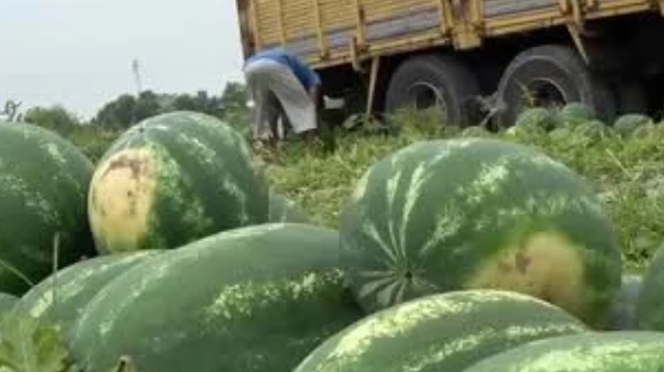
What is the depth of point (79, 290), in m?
2.096
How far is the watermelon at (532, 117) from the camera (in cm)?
1067.2
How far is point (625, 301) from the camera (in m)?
1.847
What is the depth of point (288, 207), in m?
2.857
